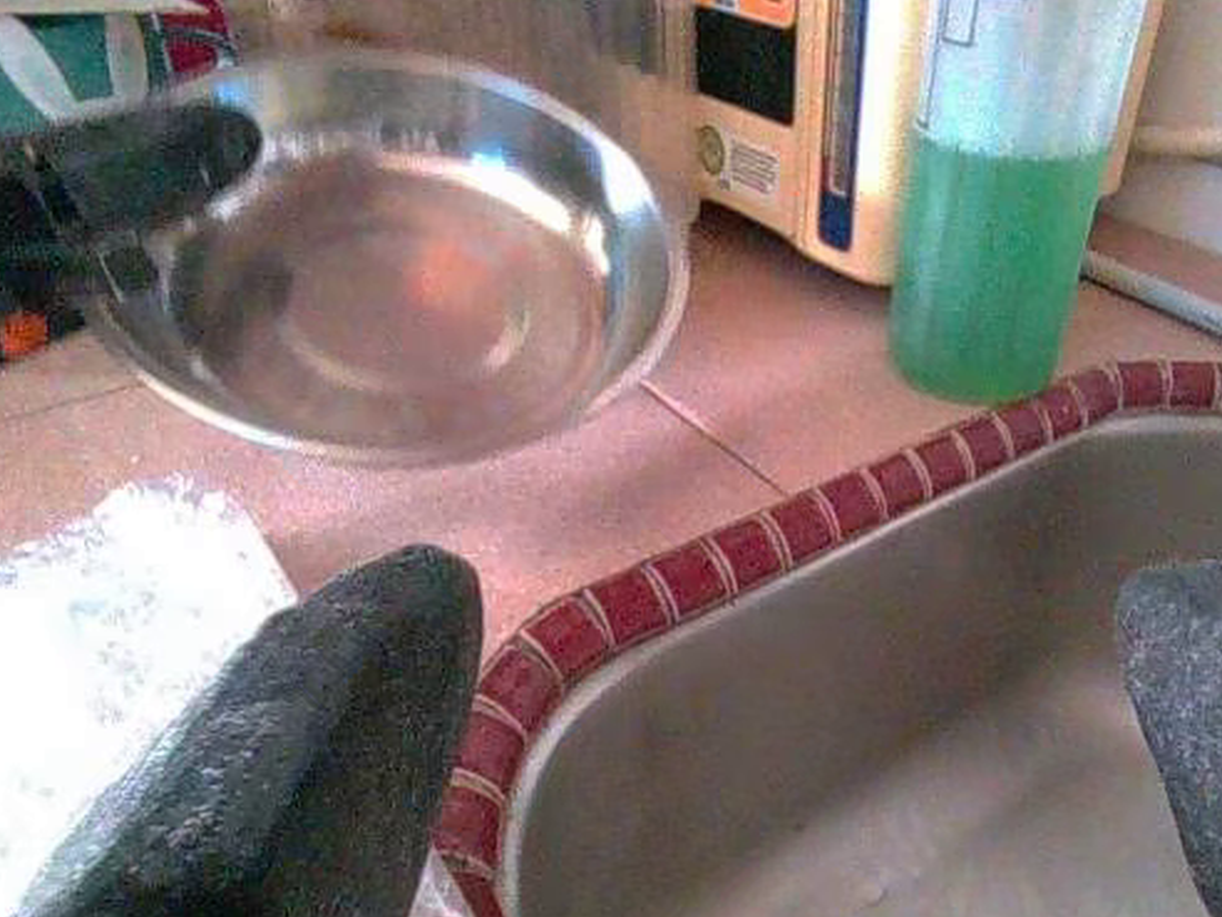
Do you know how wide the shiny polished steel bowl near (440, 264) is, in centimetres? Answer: 13.5 centimetres.
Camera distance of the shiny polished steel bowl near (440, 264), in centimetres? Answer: 30.6 centimetres.
